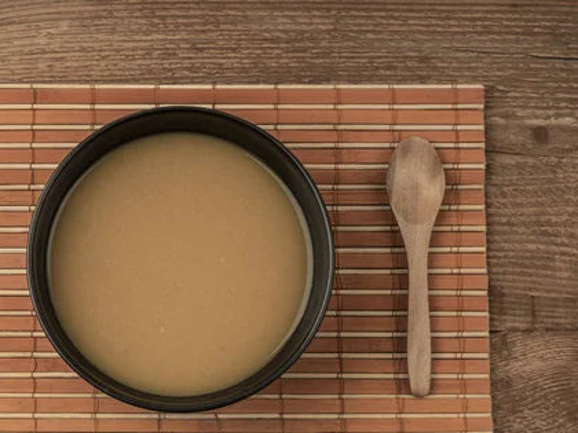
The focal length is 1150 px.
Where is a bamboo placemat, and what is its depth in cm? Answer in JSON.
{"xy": [55, 414], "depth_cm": 82.0}
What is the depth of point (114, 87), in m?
0.831
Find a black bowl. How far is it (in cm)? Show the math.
Pixel: (215, 129)
Opposite edges: (30, 231), (333, 259)
Span in pixels = sqrt((333 - 30)**2 + (259 - 231)**2) = 304 px
Actual span ~ 20.1 cm
Depth = focal length * actual span / span in pixels = 1150 * 20.1 / 304 = 76.0 cm
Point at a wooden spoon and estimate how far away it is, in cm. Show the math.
Pixel: (417, 234)
Opposite edges: (414, 138), (420, 396)
Span in pixels = sqrt((420 - 414)**2 + (396 - 138)**2) = 258 px
Actual span ~ 18.2 cm
Depth = focal length * actual span / span in pixels = 1150 * 18.2 / 258 = 81.1 cm
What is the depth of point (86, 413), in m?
0.820
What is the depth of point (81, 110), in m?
0.830
